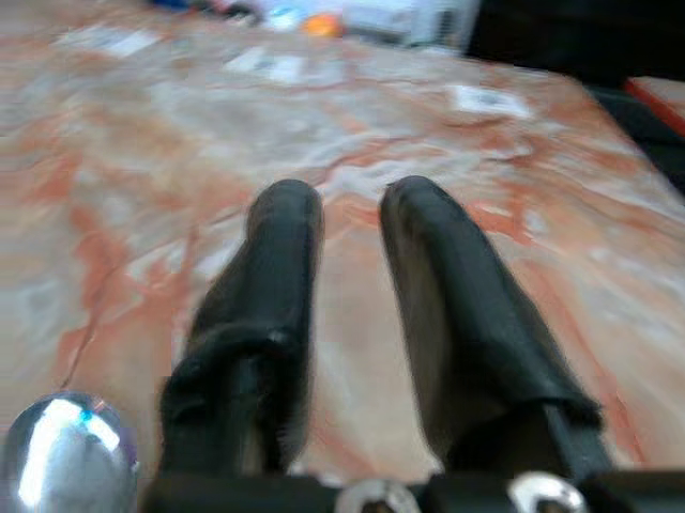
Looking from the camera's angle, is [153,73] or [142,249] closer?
[142,249]

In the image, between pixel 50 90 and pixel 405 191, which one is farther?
pixel 50 90

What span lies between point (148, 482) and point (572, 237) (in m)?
0.329

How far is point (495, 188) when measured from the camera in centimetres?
38.6

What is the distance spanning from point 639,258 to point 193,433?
0.370 m

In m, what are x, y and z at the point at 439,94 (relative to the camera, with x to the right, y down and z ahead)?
(0.136, -0.210, 0.573)

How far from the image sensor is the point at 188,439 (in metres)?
0.064

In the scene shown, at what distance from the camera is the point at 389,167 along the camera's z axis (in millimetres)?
390

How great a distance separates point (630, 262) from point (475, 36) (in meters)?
0.851

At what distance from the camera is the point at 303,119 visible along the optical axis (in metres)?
0.454

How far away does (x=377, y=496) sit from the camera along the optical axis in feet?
0.194

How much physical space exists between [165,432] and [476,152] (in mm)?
433

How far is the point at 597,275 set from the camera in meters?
0.307

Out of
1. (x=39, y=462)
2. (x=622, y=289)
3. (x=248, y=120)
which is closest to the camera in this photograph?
(x=39, y=462)

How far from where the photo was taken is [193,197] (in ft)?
1.049

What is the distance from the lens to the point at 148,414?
0.615 feet

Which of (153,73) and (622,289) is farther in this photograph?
(153,73)

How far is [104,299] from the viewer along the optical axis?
236 mm

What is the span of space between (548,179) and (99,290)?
1.288 feet

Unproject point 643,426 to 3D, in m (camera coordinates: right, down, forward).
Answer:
(0.153, 0.088, 0.213)

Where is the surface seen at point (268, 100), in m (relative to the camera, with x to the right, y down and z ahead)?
(-0.079, -0.170, 0.484)

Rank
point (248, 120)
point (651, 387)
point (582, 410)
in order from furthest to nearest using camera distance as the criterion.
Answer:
point (248, 120) > point (651, 387) > point (582, 410)

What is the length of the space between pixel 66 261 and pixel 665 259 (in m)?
0.425
